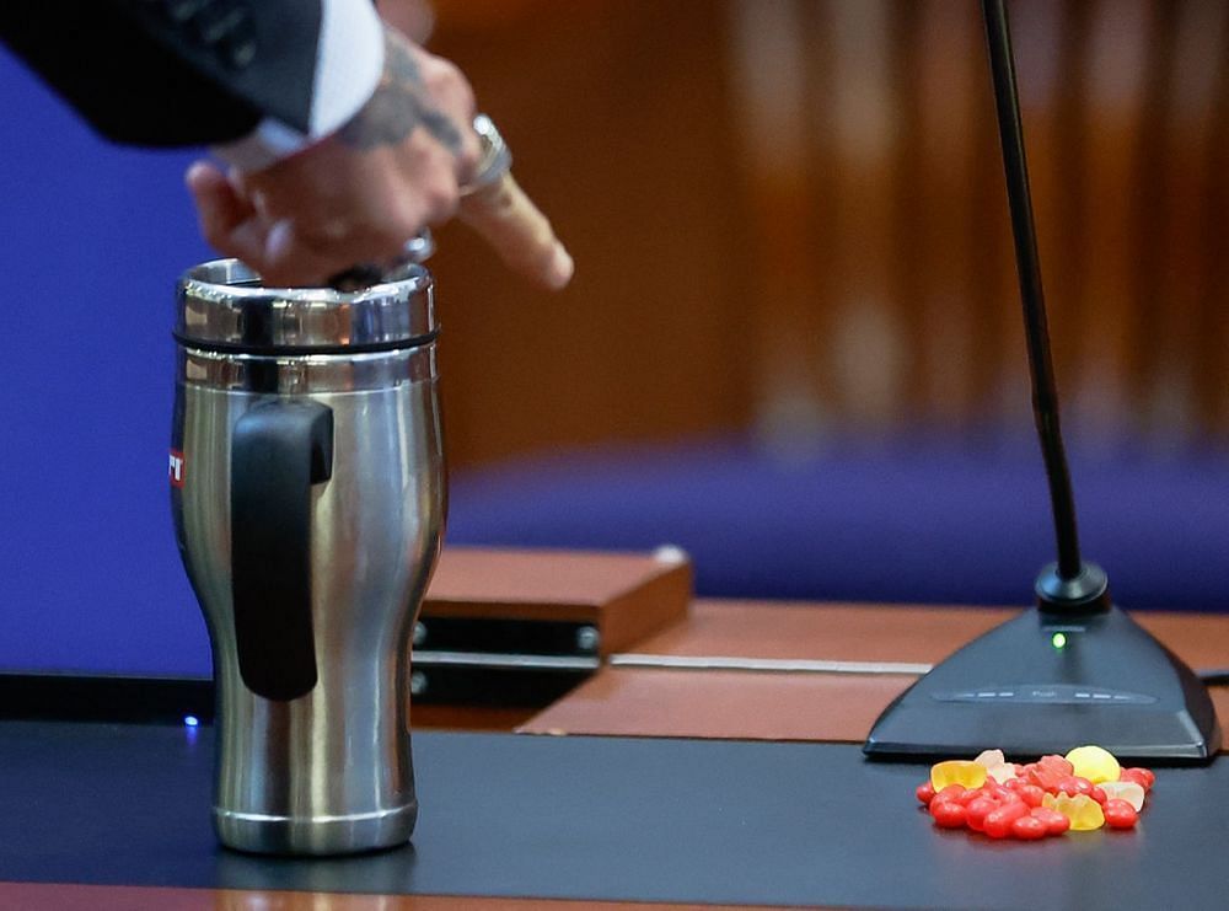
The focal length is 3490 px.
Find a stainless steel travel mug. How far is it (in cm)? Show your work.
Location: (309, 545)
Opposite edges: (299, 289), (318, 850)
Span in the image = sqrt((318 - 299)^2 + (850 - 289)^2) = 561 px
Actual span ≈ 18.1 cm
Depth = focal length * actual span / span in the image = 3490 * 18.1 / 561 = 112.6 cm
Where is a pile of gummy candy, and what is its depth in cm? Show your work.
Location: (1035, 793)
Opposite edges: (917, 796), (1150, 788)
Span in the image = sqrt((1150 - 917)^2 + (796 - 788)^2) = 233 px
Actual span ≈ 8.1 cm
Depth = focal length * actual span / span in the image = 3490 * 8.1 / 233 = 121.3 cm
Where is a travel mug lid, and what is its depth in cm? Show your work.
Location: (300, 314)
Opposite edges: (177, 311), (433, 316)
Span in the image = sqrt((433 - 177)^2 + (316 - 311)^2) = 256 px
Actual span ≈ 8.2 cm
Depth = focal length * actual span / span in the image = 3490 * 8.2 / 256 = 111.8 cm
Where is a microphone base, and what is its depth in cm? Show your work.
Location: (1055, 695)
Opposite edges: (885, 709), (1207, 690)
Span in the image = sqrt((1207 - 885)^2 + (709 - 690)^2) = 323 px
Actual span ≈ 12.1 cm
Depth = focal length * actual span / span in the image = 3490 * 12.1 / 323 = 130.7 cm
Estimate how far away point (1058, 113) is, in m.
1.824
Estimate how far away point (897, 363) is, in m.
1.857
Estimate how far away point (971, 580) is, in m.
1.854
